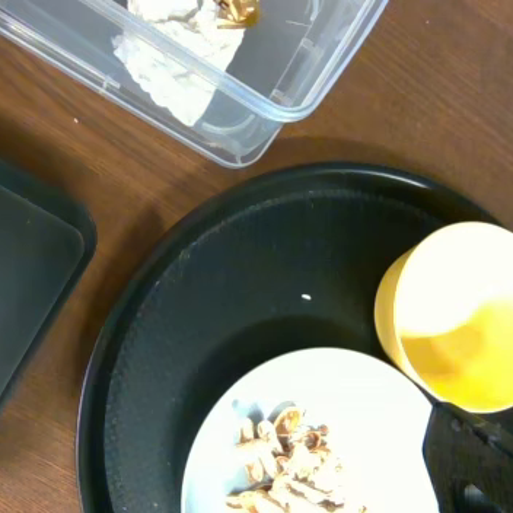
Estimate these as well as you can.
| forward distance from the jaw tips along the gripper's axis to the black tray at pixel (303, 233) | 23.9 cm |
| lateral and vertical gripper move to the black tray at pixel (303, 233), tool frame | Right: 7.4 cm and down: 5.6 cm |
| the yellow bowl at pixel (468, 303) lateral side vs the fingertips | Right |
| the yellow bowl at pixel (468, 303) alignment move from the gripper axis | Right: 19.7 cm and down: 10.5 cm |
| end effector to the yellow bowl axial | 22.6 cm |
